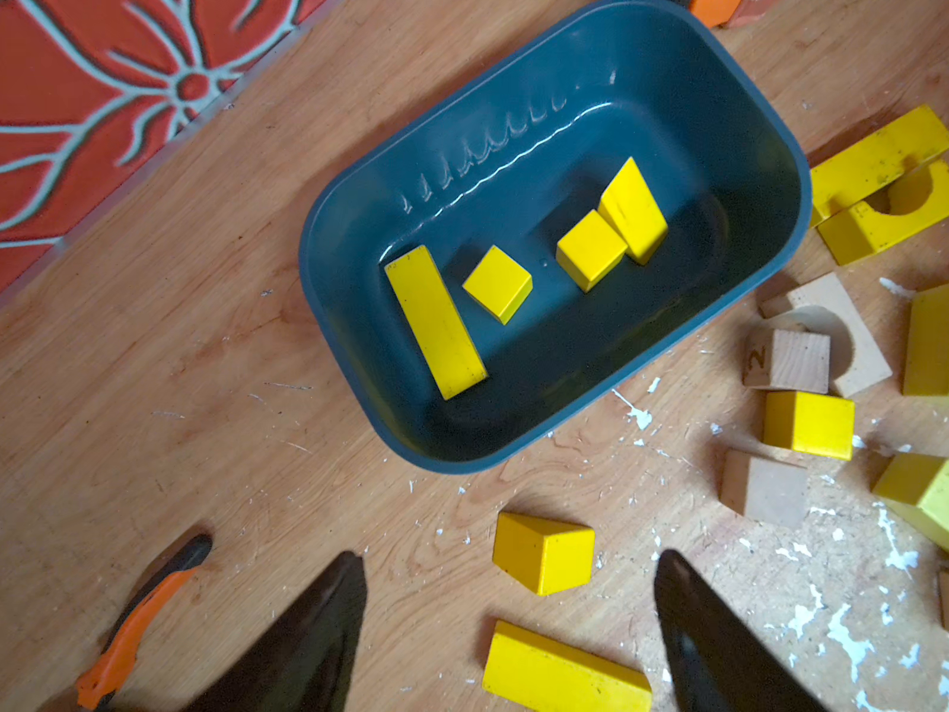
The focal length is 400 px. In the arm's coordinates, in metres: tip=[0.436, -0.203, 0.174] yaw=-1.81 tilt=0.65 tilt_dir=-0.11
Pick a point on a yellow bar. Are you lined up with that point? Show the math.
Yellow bar: pixel (450, 354)
Going straight down, the gripper lands at: (529, 477)
Error right in the picture ~ -0.046 m
Error up in the picture ~ 0.070 m
Picture right, in the arm's axes = (cos(yaw), sin(yaw)) = (cos(-1.81), sin(-1.81)) = (-0.237, -0.972)
Picture up, in the arm's axes = (-sin(yaw), cos(yaw)) = (0.972, -0.237)
Move = error right * picture right + error up * picture up = -0.046 * (-0.237, -0.972) + 0.070 * (0.972, -0.237) = (0.079, 0.028) m
New position = tip + move = (0.436, -0.203) + (0.079, 0.028) = (0.515, -0.175) m
Length of the move = sqrt(0.079**2 + 0.028**2) = 0.084 m
Lined up (within 0.02 m)? 0.084 >= 0.02, so no
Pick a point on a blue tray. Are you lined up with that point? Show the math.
Blue tray: pixel (624, 82)
Going straight down, the gripper lands at: (529, 477)
Error right in the picture ~ 0.065 m
Error up in the picture ~ 0.232 m
Picture right, in the arm's axes = (cos(yaw), sin(yaw)) = (cos(-1.81), sin(-1.81)) = (-0.237, -0.972)
Picture up, in the arm's axes = (-sin(yaw), cos(yaw)) = (0.972, -0.237)
Move = error right * picture right + error up * picture up = 0.065 * (-0.237, -0.972) + 0.232 * (0.972, -0.237) = (0.210, -0.118) m
New position = tip + move = (0.436, -0.203) + (0.210, -0.118) = (0.646, -0.321) m
Length of the move = sqrt(0.210**2 + (-0.118)**2) = 0.241 m
Lined up (within 0.02 m)? 0.241 >= 0.02, so no
